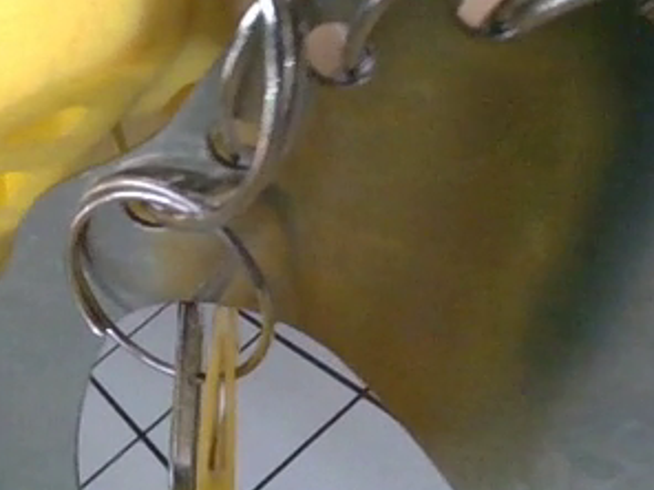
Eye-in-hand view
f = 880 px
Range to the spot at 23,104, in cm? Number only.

5.4

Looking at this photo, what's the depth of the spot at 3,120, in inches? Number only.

2.1

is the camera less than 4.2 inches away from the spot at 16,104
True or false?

true

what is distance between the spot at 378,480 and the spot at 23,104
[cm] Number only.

38.6

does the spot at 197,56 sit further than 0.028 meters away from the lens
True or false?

true

